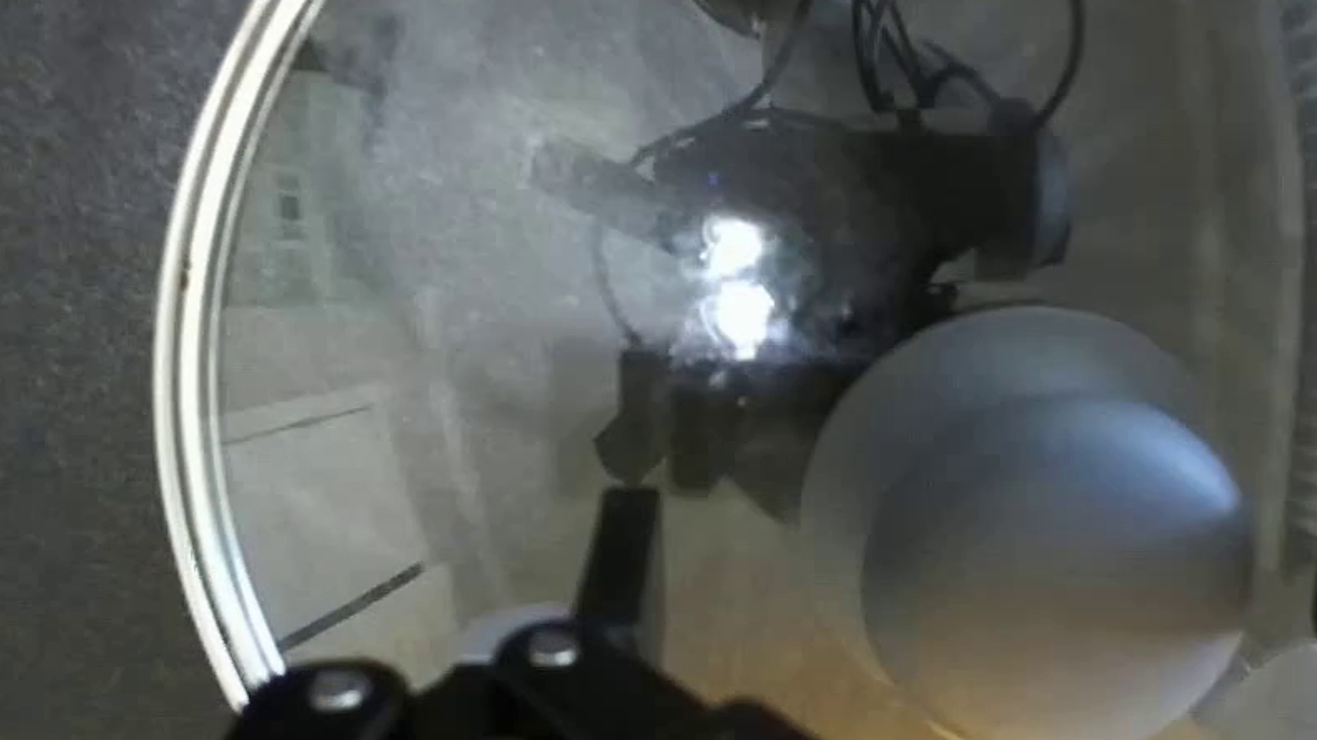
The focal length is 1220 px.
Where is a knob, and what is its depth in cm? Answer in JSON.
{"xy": [1052, 574], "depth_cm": 15.4}
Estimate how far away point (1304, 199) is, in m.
0.20
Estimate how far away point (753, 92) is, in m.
0.19
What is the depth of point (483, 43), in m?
0.19
